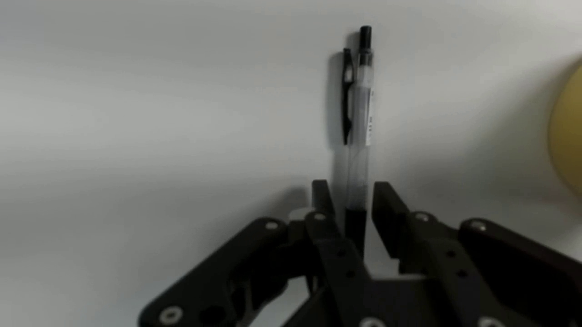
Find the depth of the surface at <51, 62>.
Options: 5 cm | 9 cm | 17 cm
17 cm

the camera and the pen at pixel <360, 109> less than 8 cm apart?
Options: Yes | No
No

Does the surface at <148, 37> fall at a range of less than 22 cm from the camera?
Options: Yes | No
Yes

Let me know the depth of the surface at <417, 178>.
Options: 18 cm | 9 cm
18 cm

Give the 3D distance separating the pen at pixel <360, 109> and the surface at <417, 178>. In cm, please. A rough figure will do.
5 cm

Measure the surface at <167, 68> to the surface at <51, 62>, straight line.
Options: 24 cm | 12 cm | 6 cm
6 cm

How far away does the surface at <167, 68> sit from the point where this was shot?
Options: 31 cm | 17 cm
17 cm

